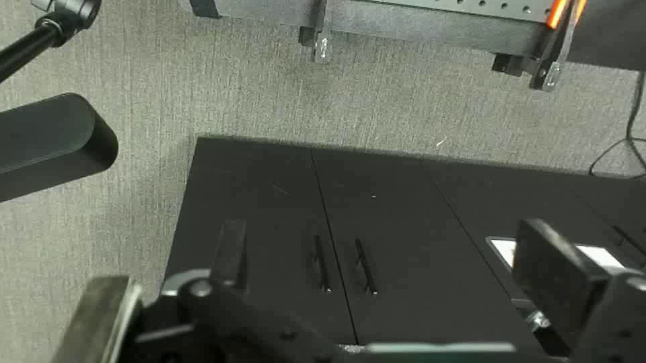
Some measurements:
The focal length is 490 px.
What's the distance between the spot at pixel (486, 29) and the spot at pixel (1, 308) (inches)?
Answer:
~70.3 in
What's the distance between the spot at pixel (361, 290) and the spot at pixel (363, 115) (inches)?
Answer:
~28.0 in
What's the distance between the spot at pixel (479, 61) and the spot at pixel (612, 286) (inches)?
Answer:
~55.8 in
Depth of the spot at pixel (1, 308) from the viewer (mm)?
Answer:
Somewhere near 1648 mm.
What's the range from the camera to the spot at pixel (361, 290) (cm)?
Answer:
I'd estimate 87.7 cm.
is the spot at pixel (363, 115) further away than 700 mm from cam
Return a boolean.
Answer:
True
